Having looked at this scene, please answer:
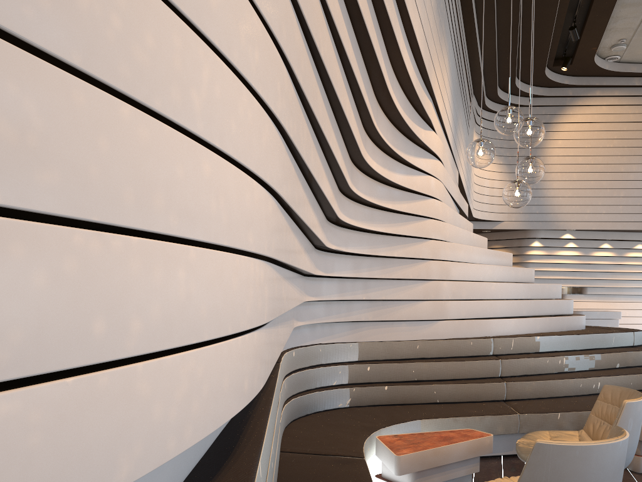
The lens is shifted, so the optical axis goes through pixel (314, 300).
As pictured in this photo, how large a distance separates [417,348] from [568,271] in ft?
33.1

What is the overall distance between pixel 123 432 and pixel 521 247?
43.1 feet

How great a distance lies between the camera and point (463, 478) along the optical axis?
3.71 metres

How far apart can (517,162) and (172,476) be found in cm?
286

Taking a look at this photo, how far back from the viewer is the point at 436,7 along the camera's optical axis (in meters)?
4.31

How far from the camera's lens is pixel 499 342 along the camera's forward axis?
5.25 meters

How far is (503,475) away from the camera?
408cm

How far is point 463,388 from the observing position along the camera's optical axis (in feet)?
15.7

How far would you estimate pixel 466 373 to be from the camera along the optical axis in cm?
493

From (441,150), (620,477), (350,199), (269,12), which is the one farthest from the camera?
(441,150)

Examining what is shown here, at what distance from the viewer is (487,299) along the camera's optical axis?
607cm

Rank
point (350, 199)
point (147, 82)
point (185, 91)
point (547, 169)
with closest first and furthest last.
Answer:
point (147, 82)
point (185, 91)
point (350, 199)
point (547, 169)

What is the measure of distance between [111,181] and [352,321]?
390 cm

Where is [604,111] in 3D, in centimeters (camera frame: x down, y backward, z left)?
(-413, -1207, -632)

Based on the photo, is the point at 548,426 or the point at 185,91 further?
the point at 548,426

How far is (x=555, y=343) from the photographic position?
559 cm

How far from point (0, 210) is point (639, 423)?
345 cm

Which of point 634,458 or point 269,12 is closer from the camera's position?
point 269,12

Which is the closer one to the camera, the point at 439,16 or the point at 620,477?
the point at 620,477

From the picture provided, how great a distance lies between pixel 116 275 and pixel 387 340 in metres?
4.16

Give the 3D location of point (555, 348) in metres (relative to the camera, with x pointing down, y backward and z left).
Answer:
(0.48, -5.59, -2.44)

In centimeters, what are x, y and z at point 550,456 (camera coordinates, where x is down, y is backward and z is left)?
(63, -223, -95)

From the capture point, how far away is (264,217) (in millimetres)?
1402
